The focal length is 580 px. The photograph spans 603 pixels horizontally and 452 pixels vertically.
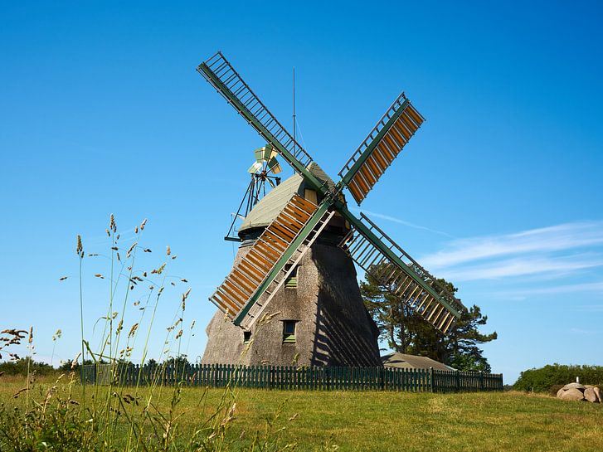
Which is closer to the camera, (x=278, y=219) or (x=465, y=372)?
(x=278, y=219)

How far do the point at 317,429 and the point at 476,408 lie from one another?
19.7 ft

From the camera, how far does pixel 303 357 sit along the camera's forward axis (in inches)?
747

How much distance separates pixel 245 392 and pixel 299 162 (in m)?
7.64

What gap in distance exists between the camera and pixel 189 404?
13.0 metres

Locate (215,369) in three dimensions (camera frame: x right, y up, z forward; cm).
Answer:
(-279, -465, 1867)

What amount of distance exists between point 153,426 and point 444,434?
8820mm

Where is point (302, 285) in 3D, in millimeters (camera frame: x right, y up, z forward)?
(28, -2027, 19579)

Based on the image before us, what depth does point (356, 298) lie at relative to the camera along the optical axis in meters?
20.4

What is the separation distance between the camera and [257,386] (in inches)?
726

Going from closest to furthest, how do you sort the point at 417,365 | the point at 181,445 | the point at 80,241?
the point at 80,241, the point at 181,445, the point at 417,365

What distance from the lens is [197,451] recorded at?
372 cm

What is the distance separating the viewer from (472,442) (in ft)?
34.2

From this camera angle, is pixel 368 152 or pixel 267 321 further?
pixel 368 152

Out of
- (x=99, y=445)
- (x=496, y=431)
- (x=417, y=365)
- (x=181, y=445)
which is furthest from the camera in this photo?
(x=417, y=365)

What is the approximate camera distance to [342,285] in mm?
20040

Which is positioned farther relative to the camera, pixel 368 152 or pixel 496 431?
pixel 368 152

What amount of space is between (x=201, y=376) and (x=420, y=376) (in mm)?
7286

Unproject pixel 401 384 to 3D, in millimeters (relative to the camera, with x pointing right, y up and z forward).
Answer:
(3337, -5269, 19207)

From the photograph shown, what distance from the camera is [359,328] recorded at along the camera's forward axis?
1996cm

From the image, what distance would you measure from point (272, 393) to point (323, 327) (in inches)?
126

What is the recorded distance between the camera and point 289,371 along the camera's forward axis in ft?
60.7

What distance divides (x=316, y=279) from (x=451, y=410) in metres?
6.56
